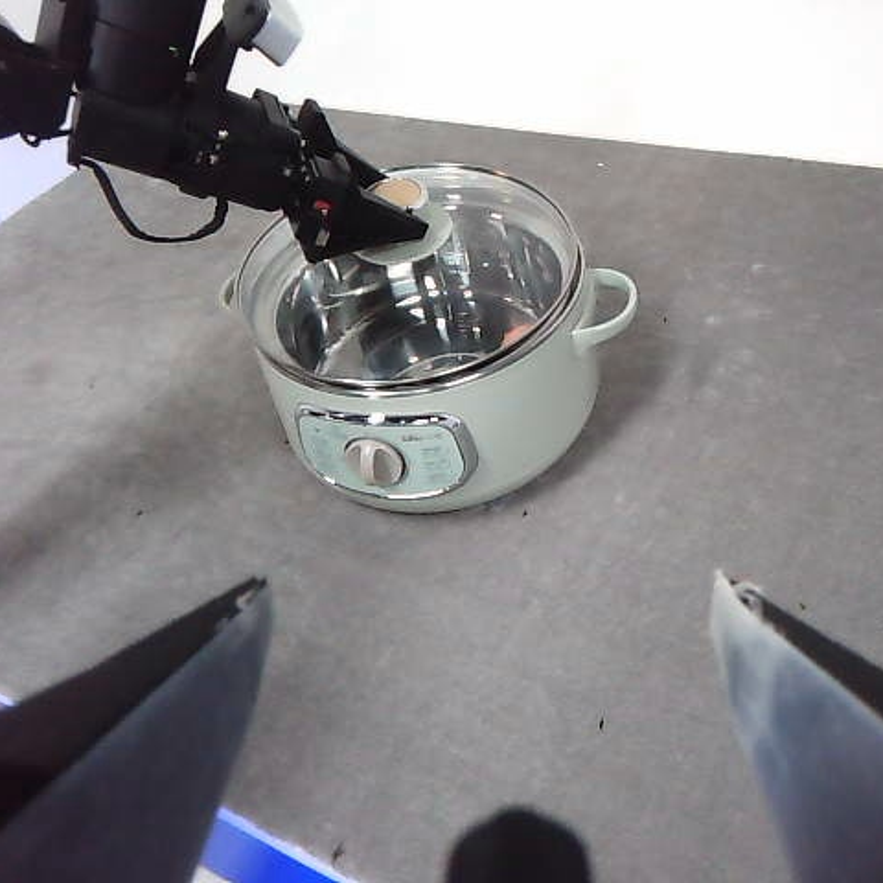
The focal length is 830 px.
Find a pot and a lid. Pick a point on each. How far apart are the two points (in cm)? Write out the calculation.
Pot: pixel (449, 317), depth ≈ 68.4 cm
Lid: pixel (405, 313), depth ≈ 67.9 cm
Offset in the image plane ≈ 3.6 cm
Depth offset = 68.4 - 67.9 = 0.5 cm
Distance = √(offset in the image plane² + depth offset²) = √(3.6² + 0.5²) = 3.6 cm
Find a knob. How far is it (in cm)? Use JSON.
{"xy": [372, 458], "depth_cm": 52.9}
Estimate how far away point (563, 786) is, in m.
0.465
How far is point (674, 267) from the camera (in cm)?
77.4
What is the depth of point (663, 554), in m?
0.563
